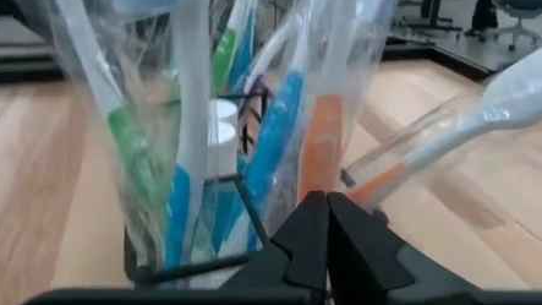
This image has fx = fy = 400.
**Depth check: which is nearer the camera, the spot at pixel 417,114 or the spot at pixel 118,259?
Options: the spot at pixel 417,114 | the spot at pixel 118,259**
the spot at pixel 118,259

**how far apart the spot at pixel 118,259 and the spot at pixel 417,114
Options: 0.166 m | 1.472 m | 0.711 m | 0.343 m**
0.343 m

**Please report the distance between the lens and the spot at pixel 481,42.
Options: 4.162 m | 8.796 m**
4.162 m

**Guess how far the spot at pixel 366,217 is from the lens.
Options: 0.051 m | 0.148 m | 0.087 m**
0.087 m

**What's the camera depth reading for the spot at pixel 508,245?
Options: 0.148 m | 0.255 m**
0.255 m

**How much distance lies between the spot at pixel 481,42 and the spot at pixel 78,254, point to point?
Options: 2.413 m | 4.763 m | 1.223 m**
4.763 m

